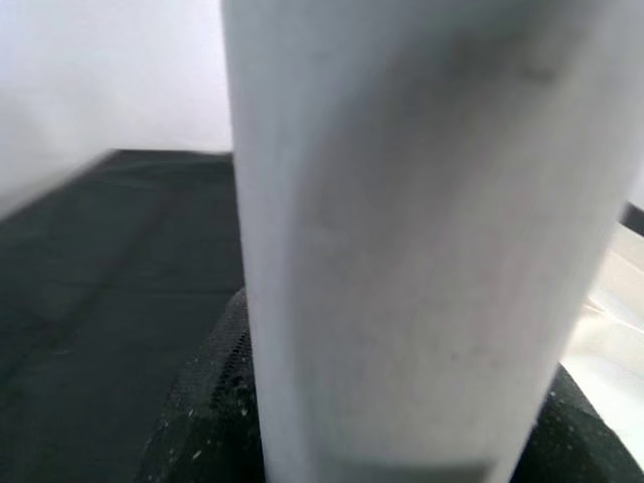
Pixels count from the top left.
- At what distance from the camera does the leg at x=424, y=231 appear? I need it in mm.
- 46 mm
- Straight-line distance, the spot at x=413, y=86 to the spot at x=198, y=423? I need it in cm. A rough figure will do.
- 5 cm
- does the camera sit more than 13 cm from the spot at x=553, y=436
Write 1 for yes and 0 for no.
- 0
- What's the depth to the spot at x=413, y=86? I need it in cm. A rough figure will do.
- 4 cm
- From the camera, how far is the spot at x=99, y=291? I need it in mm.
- 309 mm
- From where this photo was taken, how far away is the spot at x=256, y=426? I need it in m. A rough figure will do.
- 0.06 m
